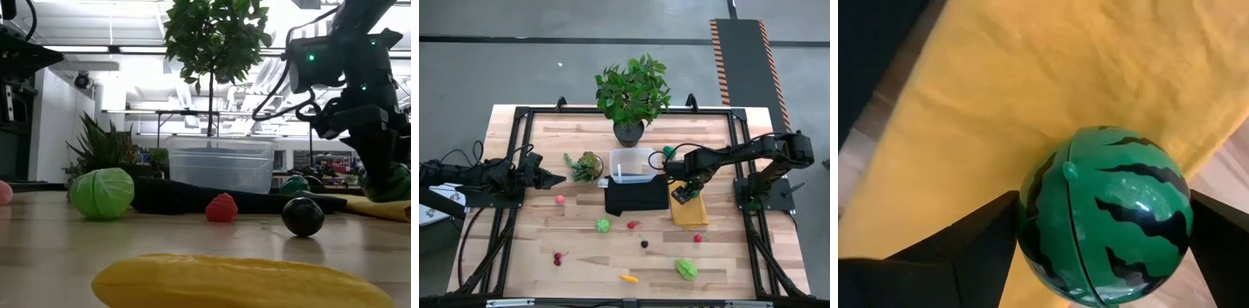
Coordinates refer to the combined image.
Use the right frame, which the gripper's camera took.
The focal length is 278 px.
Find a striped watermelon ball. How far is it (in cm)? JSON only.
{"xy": [1103, 213], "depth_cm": 7.6}
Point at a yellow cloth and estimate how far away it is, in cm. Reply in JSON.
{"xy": [1054, 77], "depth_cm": 10.8}
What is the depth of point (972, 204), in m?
0.132
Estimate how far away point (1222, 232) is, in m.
0.079
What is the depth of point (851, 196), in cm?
13.5
